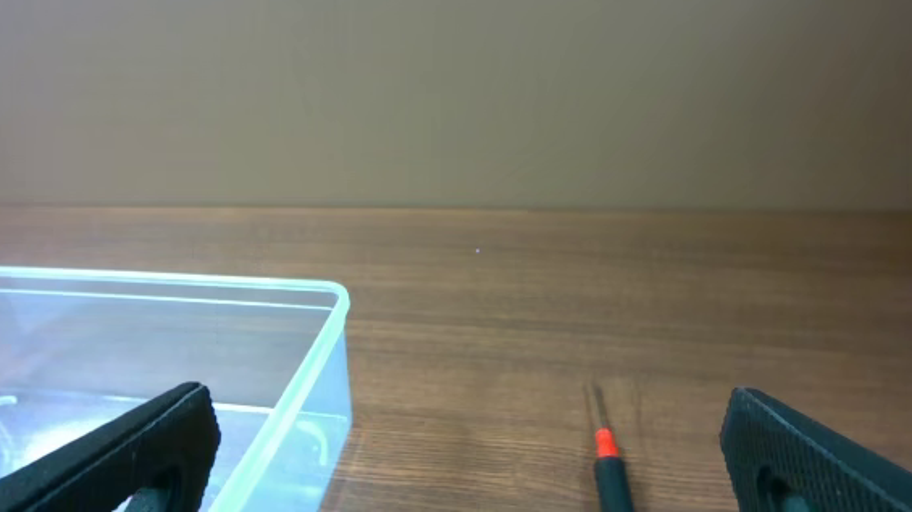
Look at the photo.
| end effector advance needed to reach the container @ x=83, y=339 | 9 inches. |
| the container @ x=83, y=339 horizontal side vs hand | Left. |
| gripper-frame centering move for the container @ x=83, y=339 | Left by 11 inches; down by 6 inches. |
